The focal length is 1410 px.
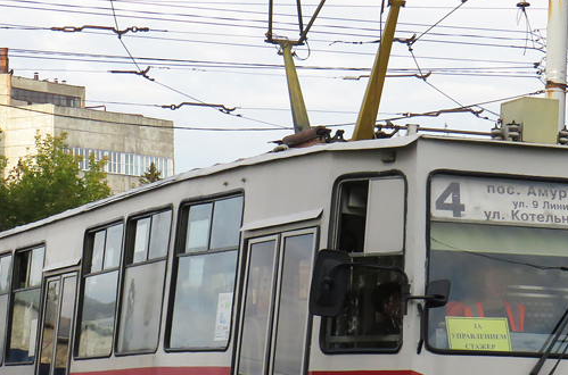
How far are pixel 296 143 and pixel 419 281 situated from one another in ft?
7.21

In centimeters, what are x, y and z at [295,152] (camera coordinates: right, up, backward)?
(8, 23, -933)

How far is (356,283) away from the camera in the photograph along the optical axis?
8718mm

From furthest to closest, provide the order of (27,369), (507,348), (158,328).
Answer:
(27,369)
(158,328)
(507,348)

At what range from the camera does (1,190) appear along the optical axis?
39219 millimetres

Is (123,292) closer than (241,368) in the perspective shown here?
No

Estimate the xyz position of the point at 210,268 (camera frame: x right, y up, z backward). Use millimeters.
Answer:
(-534, -591, -10267)

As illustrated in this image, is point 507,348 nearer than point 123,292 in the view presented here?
Yes

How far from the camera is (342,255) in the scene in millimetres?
8354

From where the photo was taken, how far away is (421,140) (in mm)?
8585

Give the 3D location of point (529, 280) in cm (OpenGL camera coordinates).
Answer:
(150, -57, -854)

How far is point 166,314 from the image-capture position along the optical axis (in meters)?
10.7

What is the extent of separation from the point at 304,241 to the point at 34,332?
521 cm

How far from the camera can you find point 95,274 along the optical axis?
40.3 feet

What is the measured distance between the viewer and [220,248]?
10180mm

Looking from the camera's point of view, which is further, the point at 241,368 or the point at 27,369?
the point at 27,369

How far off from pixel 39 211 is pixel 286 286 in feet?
113

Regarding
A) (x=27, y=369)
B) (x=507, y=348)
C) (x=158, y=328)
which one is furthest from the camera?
(x=27, y=369)

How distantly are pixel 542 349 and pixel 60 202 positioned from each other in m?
37.4

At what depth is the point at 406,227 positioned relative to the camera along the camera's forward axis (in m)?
8.52

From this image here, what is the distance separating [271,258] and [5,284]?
605cm

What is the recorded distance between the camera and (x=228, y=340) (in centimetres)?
974

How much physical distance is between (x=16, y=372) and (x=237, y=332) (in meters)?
4.93
